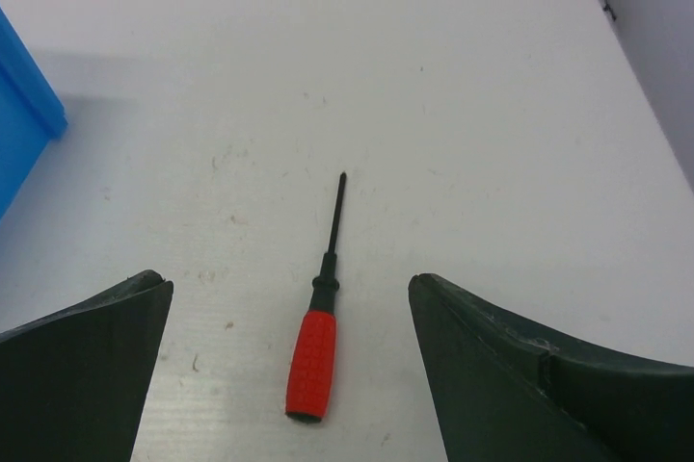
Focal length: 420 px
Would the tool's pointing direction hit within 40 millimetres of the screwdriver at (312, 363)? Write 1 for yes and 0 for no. 0
